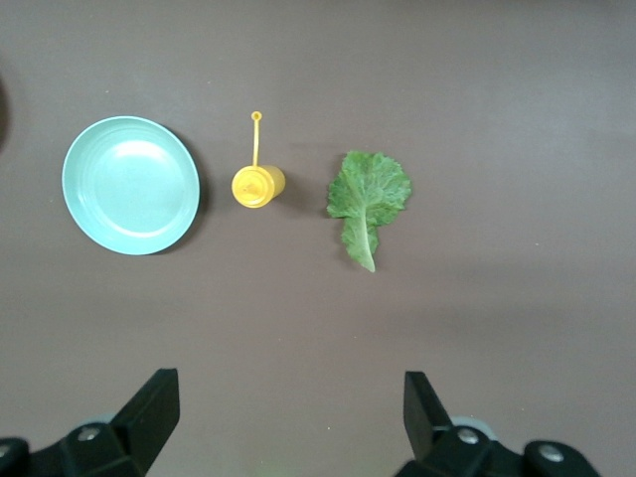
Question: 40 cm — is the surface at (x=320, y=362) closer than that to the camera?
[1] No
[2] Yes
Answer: 1

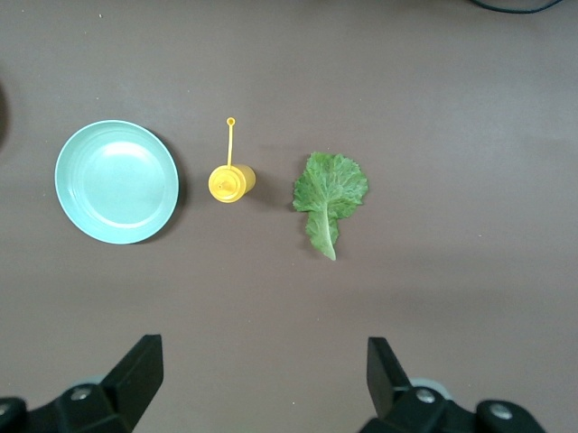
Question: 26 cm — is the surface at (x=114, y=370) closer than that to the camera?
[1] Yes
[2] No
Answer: 1

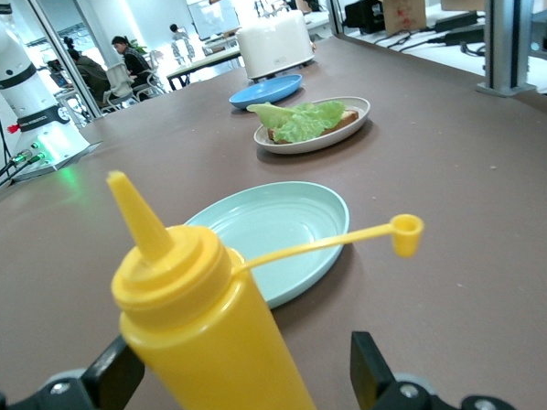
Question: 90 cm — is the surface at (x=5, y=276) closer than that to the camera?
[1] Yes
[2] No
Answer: 1

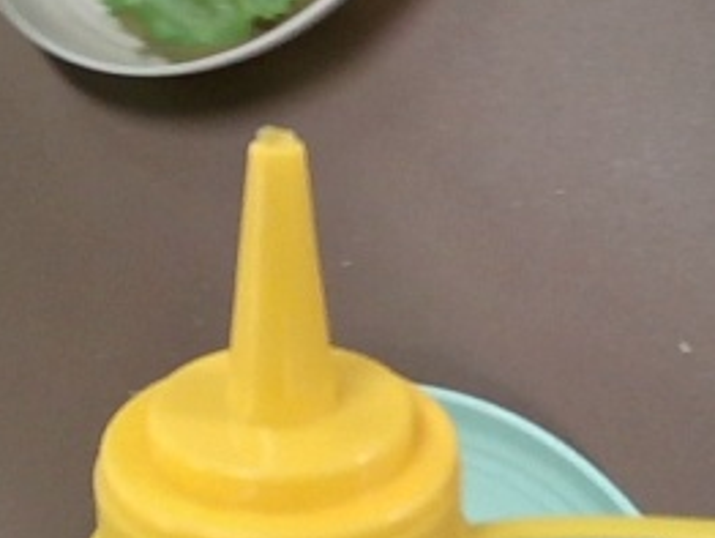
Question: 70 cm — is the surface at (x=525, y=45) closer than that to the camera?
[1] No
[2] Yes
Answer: 2

